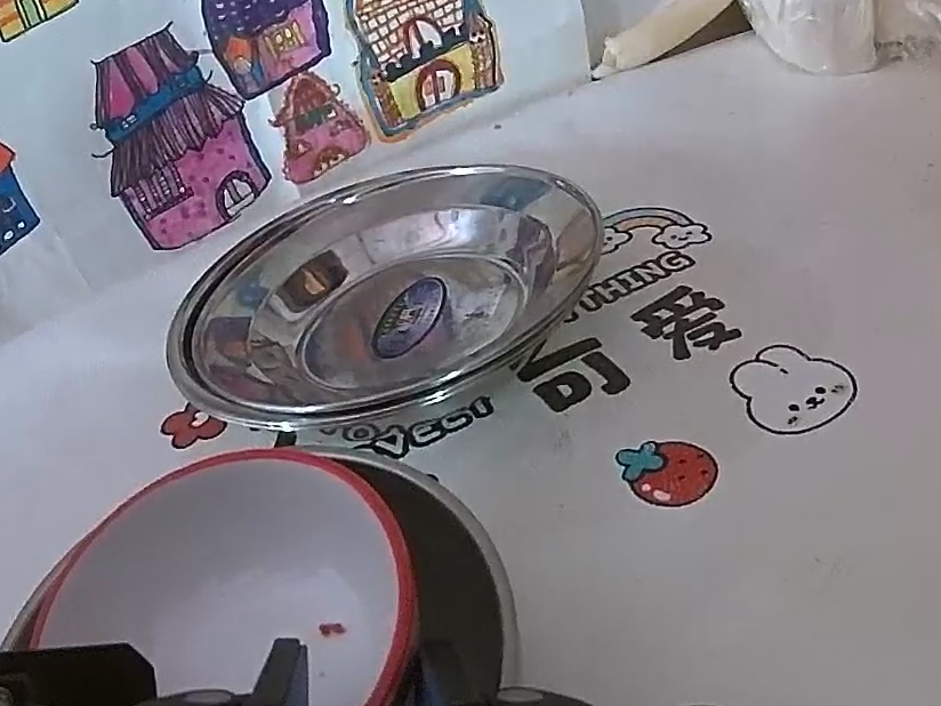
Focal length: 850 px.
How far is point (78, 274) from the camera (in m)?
0.429
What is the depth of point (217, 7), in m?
0.373
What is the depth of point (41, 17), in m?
0.348
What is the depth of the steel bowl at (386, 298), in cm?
31.1
